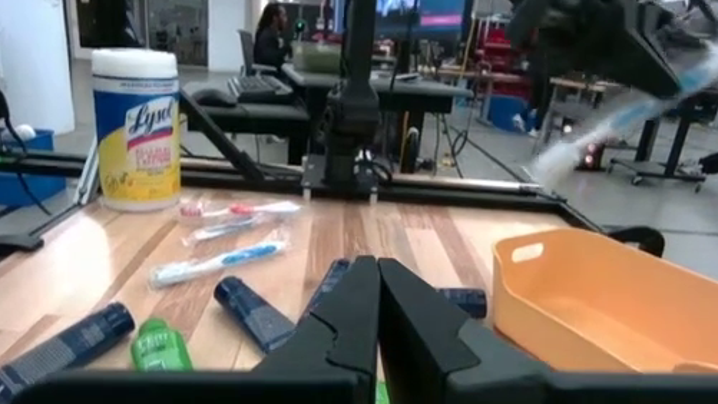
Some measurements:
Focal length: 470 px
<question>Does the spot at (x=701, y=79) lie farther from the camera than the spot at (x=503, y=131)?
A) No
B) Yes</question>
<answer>A)</answer>
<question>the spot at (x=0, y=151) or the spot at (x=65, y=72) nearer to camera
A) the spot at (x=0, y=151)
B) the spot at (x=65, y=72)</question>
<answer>A)</answer>
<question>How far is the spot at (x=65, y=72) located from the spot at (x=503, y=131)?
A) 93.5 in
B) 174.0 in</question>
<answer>B)</answer>
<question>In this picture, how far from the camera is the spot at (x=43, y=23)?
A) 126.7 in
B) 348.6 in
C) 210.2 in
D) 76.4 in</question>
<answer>A)</answer>
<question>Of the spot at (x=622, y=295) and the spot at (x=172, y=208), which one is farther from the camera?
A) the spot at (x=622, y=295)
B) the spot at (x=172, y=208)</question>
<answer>B)</answer>
